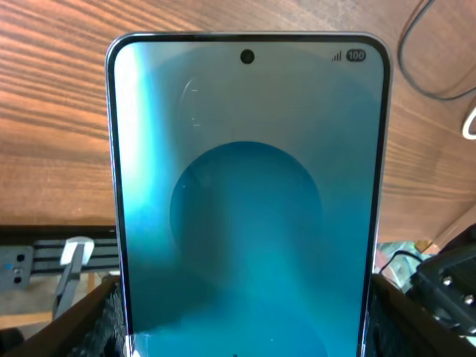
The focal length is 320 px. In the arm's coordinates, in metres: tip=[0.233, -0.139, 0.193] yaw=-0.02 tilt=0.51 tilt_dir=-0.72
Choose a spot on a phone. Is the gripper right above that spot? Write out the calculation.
Phone: at (248, 112)
Where the gripper would land: (242, 292)
Gap right in the picture ≈ 0.011 m
Gap up in the picture ≈ 0.045 m
Picture right, in the arm's axes = (cos(yaw), sin(yaw)) = (cos(-0.02), sin(-0.02)) = (1.000, -0.020)
Picture up, in the arm's axes = (-sin(yaw), cos(yaw)) = (0.020, 1.000)
Move = gap right * picture right + gap up * picture up = 0.011 * (1.000, -0.020) + 0.045 * (0.020, 1.000) = (0.012, 0.045) m
New position = tip + move = (0.233, -0.139) + (0.012, 0.045) = (0.245, -0.094) m
Length of the move = sqrt(0.012^2 + 0.045^2) = 0.047 m
Lined up (within 0.02 m)? 0.047 >= 0.02, so no
